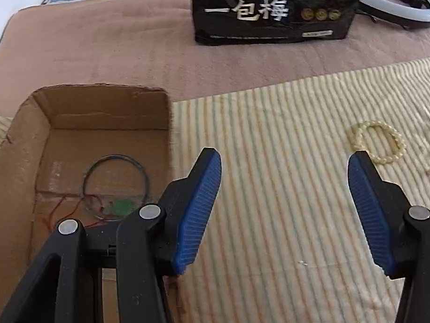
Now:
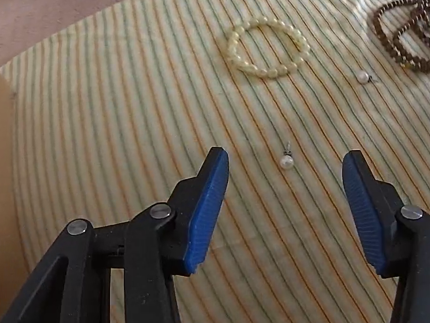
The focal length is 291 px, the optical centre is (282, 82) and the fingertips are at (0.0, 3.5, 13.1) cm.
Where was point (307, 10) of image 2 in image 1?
[404, 118]
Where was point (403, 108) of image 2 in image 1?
out of view
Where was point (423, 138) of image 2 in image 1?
out of view
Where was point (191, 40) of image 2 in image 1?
[330, 128]
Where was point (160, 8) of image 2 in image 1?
[306, 98]
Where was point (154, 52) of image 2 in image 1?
[305, 131]
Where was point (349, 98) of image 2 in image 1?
[426, 182]
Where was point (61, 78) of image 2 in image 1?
[226, 134]
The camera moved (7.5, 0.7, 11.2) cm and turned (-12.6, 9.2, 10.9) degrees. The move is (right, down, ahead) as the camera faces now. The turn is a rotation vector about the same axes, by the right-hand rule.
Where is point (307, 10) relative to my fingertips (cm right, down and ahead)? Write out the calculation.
In image 1: (404, 118)
Lens distortion: too large to triangulate
Estimated depth: about 25.0 cm
Right of the camera = (x - centre x) * depth / focal length = (307 - 282) * 25.0 / 291 = 2.1 cm
Down from the camera = (y - centre y) * depth / focal length = (10 - 82) * 25.0 / 291 = -6.2 cm
From the fingertips = (right, down, depth) - fingertips = (2.1, -6.2, 25.0) - (0.0, 3.5, 13.1) = (2.1, -9.7, 11.9) cm
Would the fingertips close on that exact spot? no
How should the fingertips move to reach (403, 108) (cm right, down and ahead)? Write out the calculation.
In image 1: out of view, so can't triangulate
Estimated depth: about 20.7 cm
Right of the camera: about 9.2 cm
Down from the camera: about 2.0 cm
From the fingertips = (right, down, depth) - fingertips = (9.2, 2.0, 20.7) - (0.0, 3.5, 13.1) = (9.2, -1.5, 7.6) cm
Would the fingertips close on that exact spot? no
